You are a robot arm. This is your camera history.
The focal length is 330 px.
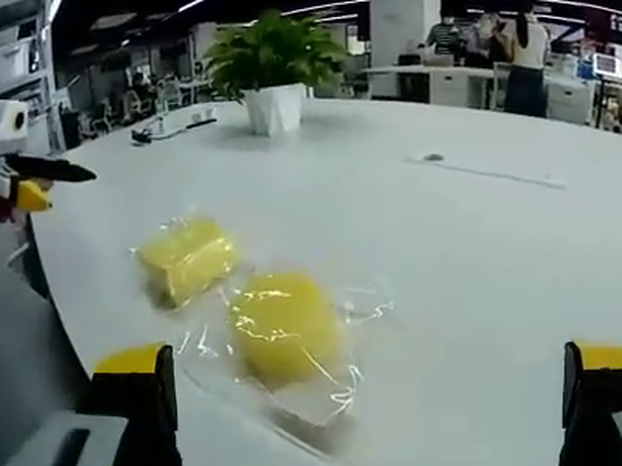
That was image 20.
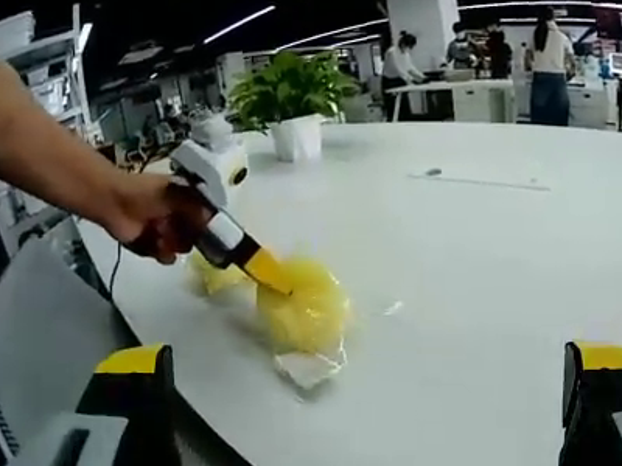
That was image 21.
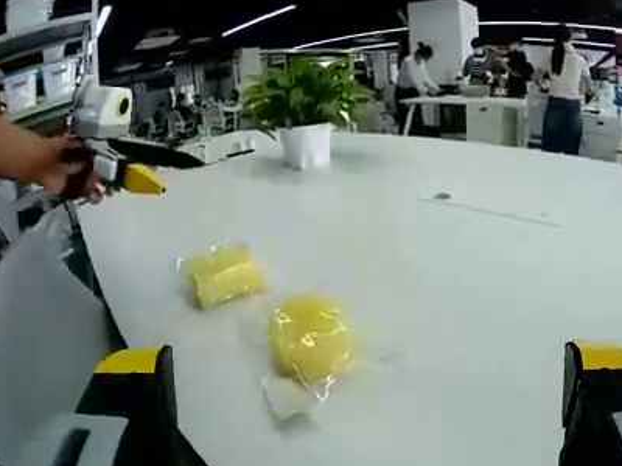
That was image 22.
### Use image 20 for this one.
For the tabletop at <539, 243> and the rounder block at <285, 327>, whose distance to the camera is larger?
tabletop

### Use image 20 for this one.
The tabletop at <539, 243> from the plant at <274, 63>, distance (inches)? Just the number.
26.8

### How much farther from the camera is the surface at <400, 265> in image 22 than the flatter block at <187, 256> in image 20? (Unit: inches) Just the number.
5.2

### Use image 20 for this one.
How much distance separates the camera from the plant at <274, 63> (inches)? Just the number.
27.9

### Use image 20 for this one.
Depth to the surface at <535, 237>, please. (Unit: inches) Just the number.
12.4

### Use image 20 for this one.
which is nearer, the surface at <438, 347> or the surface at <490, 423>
surface at <490, 423>

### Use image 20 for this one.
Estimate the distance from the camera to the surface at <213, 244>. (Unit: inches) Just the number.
12.4

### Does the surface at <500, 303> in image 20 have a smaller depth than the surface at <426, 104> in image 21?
yes

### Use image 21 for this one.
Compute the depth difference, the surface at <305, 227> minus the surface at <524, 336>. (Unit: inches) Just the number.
12.0

